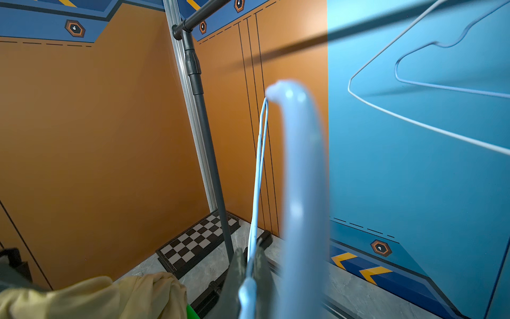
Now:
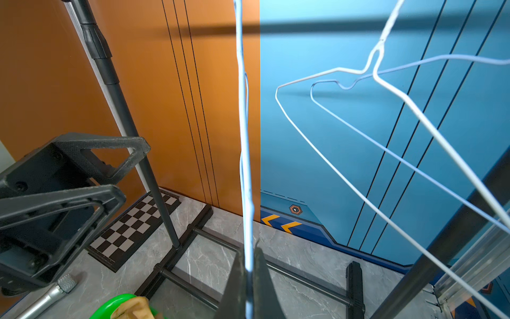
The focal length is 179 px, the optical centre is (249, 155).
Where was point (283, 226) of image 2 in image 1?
[362, 271]
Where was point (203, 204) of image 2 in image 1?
[262, 231]
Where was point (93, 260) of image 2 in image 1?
[160, 265]
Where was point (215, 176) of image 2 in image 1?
[276, 198]
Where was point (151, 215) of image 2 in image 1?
[212, 233]
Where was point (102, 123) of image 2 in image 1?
[185, 146]
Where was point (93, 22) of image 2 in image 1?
[192, 48]
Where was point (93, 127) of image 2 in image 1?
[179, 148]
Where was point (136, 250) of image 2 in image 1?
[195, 264]
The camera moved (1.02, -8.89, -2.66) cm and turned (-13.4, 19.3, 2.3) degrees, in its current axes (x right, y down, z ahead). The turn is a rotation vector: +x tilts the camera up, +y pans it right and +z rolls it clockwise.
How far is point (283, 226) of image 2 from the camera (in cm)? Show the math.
Match in image 1: (362, 271)
Lens distortion: small, but non-square pixels can throw off triangulation
Depth by eye: about 70.6 cm
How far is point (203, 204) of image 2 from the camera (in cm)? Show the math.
Match in image 1: (262, 231)
Lens distortion: small, but non-square pixels can throw off triangulation
Depth by eye: about 82.4 cm
